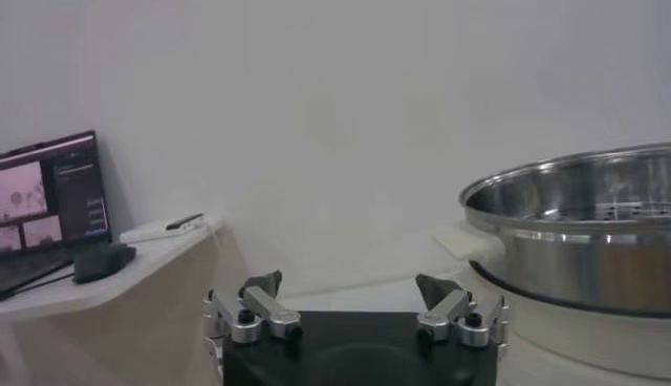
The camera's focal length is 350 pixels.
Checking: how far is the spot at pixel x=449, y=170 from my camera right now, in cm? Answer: 67.8 centimetres
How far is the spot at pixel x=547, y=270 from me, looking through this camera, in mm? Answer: 286 millimetres
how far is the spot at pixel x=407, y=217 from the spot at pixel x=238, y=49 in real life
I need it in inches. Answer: 19.0 inches
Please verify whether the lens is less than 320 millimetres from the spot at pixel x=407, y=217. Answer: No
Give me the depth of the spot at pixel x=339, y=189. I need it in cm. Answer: 71.8 centimetres
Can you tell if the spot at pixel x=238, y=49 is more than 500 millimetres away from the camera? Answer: Yes
